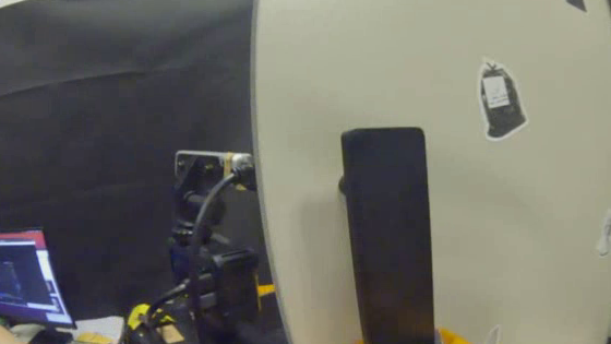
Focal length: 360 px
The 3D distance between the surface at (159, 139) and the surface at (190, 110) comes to 135 mm.
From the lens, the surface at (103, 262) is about 1007 mm away.
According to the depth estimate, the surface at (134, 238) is 1034 mm from the camera.
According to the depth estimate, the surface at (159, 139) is 1032 mm from the camera.
